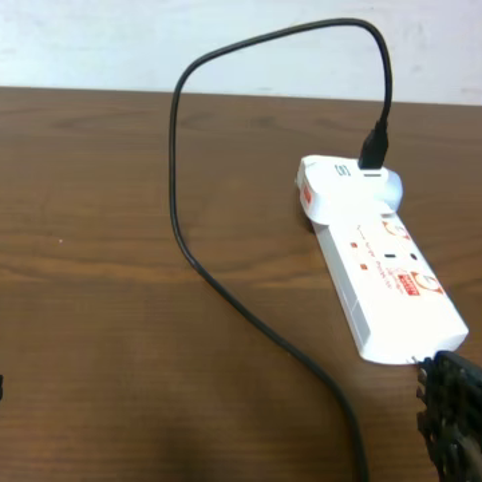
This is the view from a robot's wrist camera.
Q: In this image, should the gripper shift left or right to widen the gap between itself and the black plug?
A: left
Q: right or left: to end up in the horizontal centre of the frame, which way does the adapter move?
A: left
